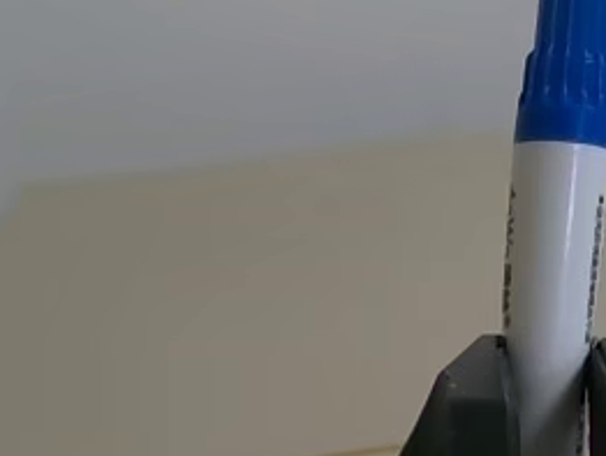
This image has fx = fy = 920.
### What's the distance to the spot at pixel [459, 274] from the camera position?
0.579 m.

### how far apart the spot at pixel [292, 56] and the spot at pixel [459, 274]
0.416 m.

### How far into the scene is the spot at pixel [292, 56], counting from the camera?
0.930 m.

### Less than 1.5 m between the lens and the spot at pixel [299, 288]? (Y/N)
Y.

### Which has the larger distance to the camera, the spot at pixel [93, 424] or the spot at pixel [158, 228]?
The spot at pixel [158, 228].

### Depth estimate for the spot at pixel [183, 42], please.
0.931 m.

